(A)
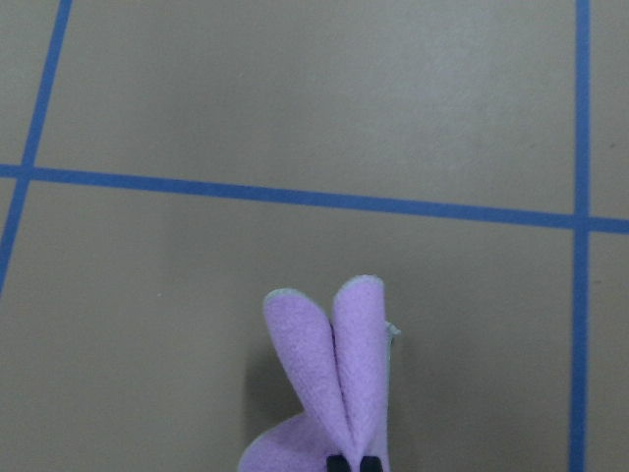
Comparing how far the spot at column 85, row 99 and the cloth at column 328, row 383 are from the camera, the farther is the spot at column 85, row 99.
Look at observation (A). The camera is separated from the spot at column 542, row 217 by 30.2 centimeters.
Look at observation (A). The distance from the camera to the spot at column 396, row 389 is 28.6 centimeters.
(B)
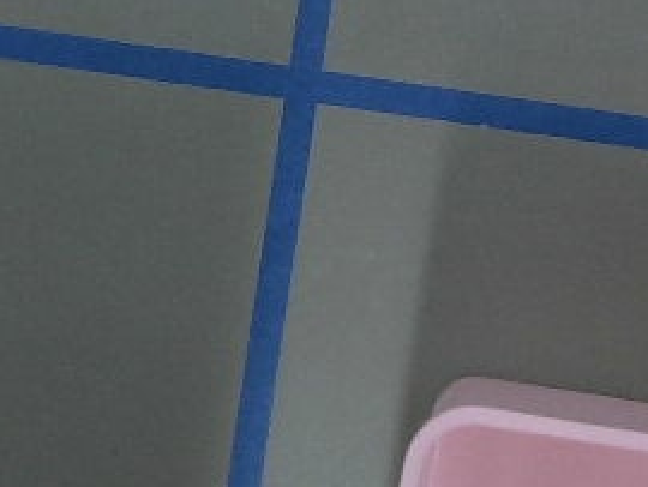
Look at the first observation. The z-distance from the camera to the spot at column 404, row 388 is 28.6 centimeters.
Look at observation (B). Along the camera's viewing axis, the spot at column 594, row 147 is 33.0 centimeters out.
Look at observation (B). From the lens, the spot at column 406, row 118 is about 33.4 centimeters away.
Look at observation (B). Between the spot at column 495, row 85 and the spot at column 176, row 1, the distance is 10.0 centimeters.
